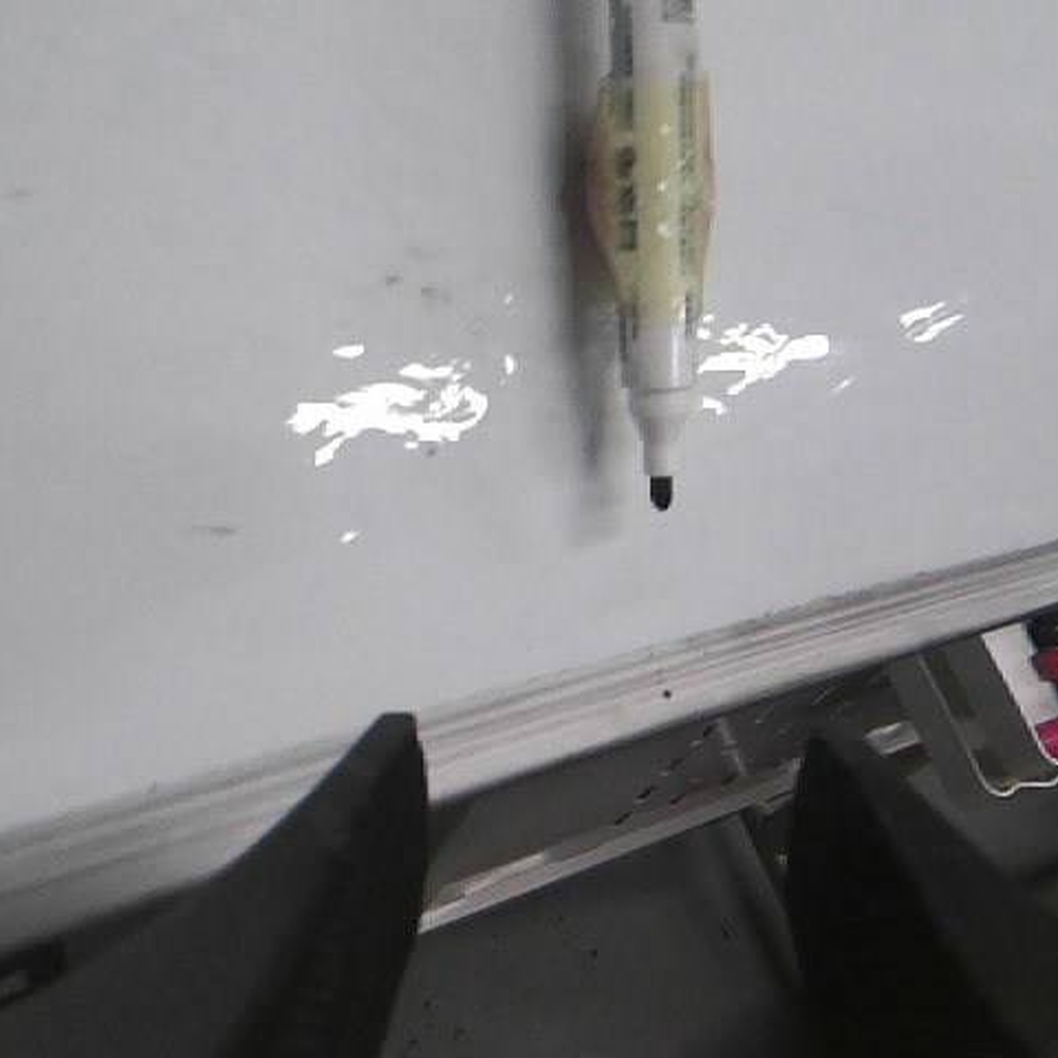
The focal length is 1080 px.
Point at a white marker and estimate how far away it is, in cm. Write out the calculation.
Location: (651, 155)
Opposite edges: (605, 254), (704, 254)
Size in pixels = 704 - 605 = 99 px
Physical size ~ 2.0 cm
Depth = focal length * physical size / size in pixels = 1080 * 2.0 / 99 = 21.8 cm
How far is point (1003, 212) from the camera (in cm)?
28.4
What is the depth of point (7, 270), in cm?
17.4
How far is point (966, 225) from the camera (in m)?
0.278
